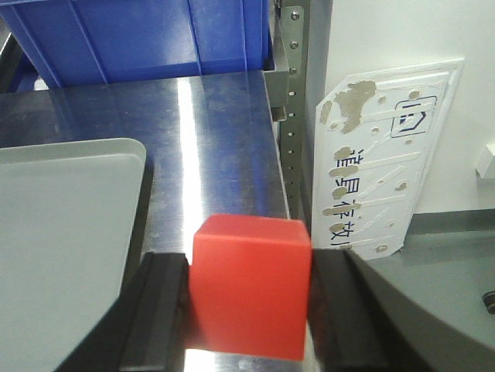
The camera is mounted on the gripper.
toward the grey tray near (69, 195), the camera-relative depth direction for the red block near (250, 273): farther
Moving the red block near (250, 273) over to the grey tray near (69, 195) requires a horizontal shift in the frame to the left.
